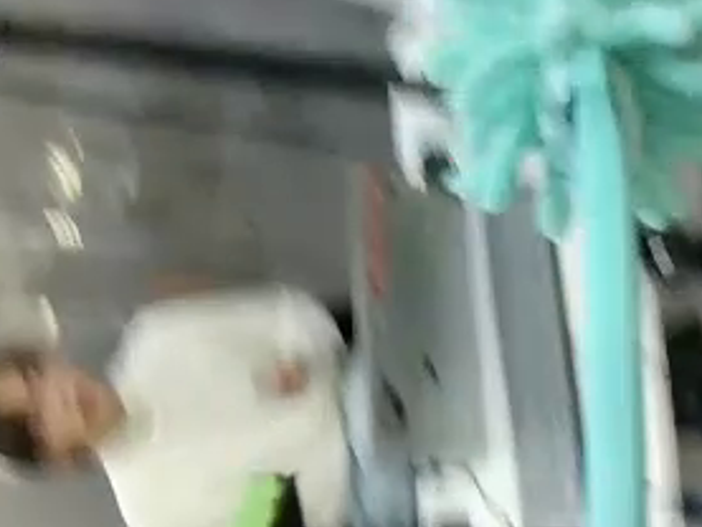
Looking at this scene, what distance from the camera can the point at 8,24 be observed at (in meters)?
0.460

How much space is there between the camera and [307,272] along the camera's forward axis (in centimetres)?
296.0

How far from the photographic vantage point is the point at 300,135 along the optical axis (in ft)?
10.236

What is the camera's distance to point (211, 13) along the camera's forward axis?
3.207 m

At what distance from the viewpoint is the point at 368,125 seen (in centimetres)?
317.0

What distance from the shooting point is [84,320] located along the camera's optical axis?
2737mm

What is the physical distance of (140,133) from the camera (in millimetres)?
2970

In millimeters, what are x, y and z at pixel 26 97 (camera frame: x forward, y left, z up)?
(2880, 1072, 536)

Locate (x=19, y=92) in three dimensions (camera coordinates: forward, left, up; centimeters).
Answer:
(287.2, 109.7, 55.2)

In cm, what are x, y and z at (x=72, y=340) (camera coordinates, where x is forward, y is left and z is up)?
(270.0, 84.3, -23.6)

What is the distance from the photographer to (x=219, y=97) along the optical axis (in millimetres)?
3094

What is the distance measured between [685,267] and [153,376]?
0.978 m

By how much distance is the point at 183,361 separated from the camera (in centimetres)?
153.0
